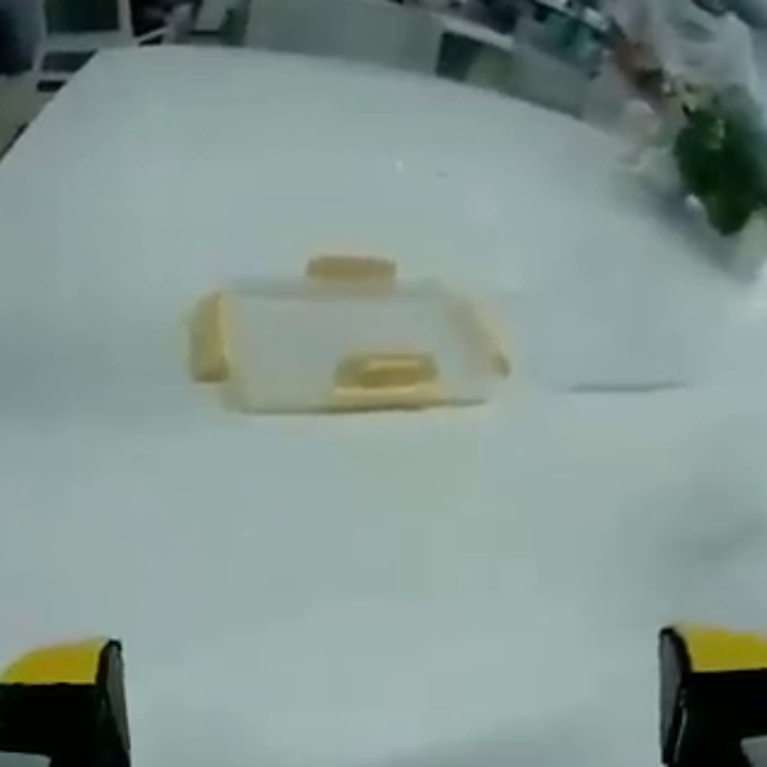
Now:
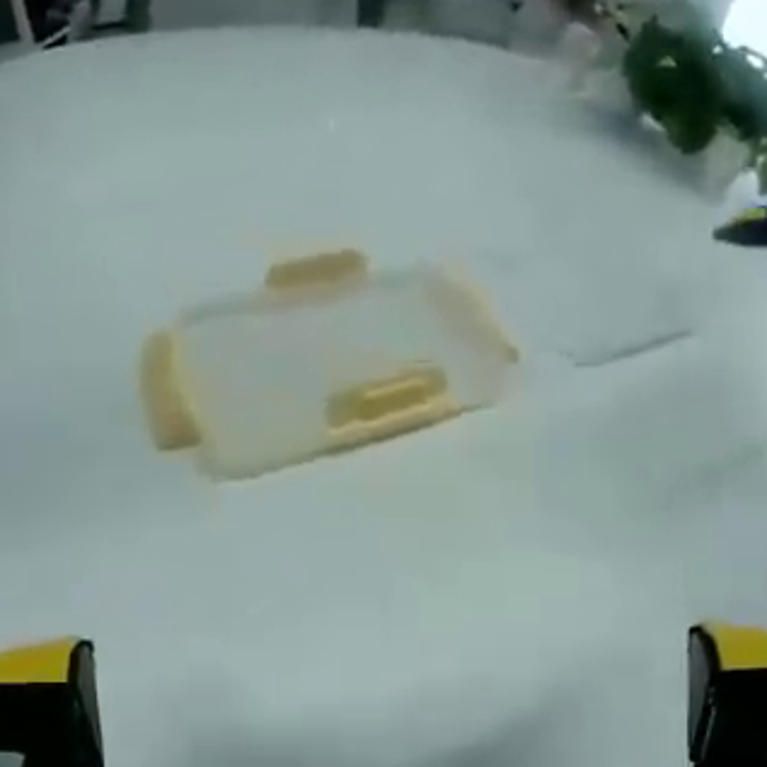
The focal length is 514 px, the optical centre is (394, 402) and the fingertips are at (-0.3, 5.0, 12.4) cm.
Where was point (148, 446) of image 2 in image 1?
[184, 376]
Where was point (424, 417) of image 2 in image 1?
[418, 398]
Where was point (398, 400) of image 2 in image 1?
[396, 377]
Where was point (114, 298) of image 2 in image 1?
[178, 261]
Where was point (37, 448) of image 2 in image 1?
[90, 360]
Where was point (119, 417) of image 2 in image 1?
[162, 350]
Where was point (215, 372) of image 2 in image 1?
[253, 330]
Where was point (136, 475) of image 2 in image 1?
[168, 398]
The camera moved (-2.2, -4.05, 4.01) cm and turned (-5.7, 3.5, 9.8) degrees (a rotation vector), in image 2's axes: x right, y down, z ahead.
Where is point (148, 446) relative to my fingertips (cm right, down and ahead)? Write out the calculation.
Same point in image 1: (184, 376)
Lens distortion: large, but it mostly cancels out here
Without the rotation = (184, 376) rotated by (5.7, -3.5, -9.8) degrees = (139, 363)
Parallax in y = 363 - 446 = -83 px
Pixels from centre = 363 - 402 = -39 px
Depth = (focal length * move down - pixels from centre * move ahead) / parallax = (514 * (-4.05) - (-39) * 4.01) / (-83) = (-2081.7 - (-156.39)) / (-83) = -1925.31 / (-83) = 23.2 cm
Right of the camera: about -12.1 cm
Down from the camera: about 2.1 cm
Offset = (right, down, depth) - fingertips = (-12.1, 2.1, 23.2) - (-0.3, 5.0, 12.4) = (-11.8, -2.9, 10.8) cm
Between the fingers? no
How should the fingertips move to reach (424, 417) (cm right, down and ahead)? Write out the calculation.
Same point in image 1: (418, 398)
Lens distortion: small
Without the rotation = (418, 398) rotated by (5.7, -3.5, -9.8) degrees = (381, 346)
Parallax in y = 346 - 417 = -71 px
Pixels from centre = 346 - 402 = -56 px
Depth = (focal length * move down - pixels from centre * move ahead) / parallax = (514 * (-4.05) - (-56) * 4.01) / (-71) = (-2081.7 - (-224.56)) / (-71) = -1857.14 / (-71) = 26.2 cm
Right of the camera = (x - centre x) * depth / focal length = (424 - 394) * 26.2 / 514 = 1.5 cm
Down from the camera = (y - centre y) * depth / focal length = (417 - 402) * 26.2 / 514 = 0.8 cm
Offset = (right, down, depth) - fingertips = (1.5, 0.8, 26.2) - (-0.3, 5.0, 12.4) = (1.8, -4.2, 13.8) cm
Between the fingers? no
